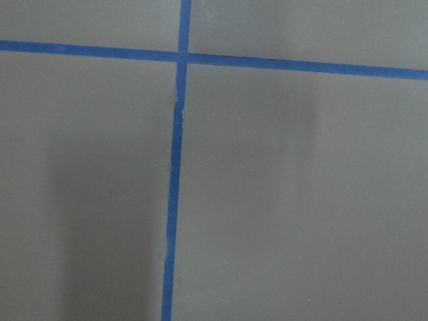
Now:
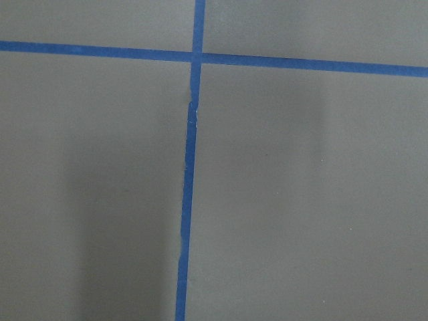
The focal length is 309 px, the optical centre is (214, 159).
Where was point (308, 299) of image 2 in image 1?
[294, 298]
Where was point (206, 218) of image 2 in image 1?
[192, 218]
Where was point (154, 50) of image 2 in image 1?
[139, 50]
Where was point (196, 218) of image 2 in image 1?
[182, 219]
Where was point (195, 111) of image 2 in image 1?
[181, 111]
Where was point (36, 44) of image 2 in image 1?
[19, 43]
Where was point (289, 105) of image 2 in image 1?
[274, 106]
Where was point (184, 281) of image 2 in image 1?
[170, 282]
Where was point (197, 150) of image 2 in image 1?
[183, 150]
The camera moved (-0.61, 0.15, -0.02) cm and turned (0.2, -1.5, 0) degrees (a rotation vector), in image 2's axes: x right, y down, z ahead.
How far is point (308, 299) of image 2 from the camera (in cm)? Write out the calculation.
Match in image 1: (294, 298)
Lens distortion: small
Without the rotation = (294, 298) rotated by (-0.2, 1.5, 0) degrees = (303, 300)
Shift in x = 303 − 308 = -5 px, too small to triangulate
Estimated depth ≈ 32.0 cm
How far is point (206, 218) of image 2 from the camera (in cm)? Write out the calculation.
Match in image 1: (192, 218)
Lens distortion: small
Without the rotation = (192, 218) rotated by (-0.2, 1.5, 0) degrees = (200, 219)
Shift in x = 200 − 206 = -6 px, too small to triangulate
Estimated depth ≈ 31.7 cm
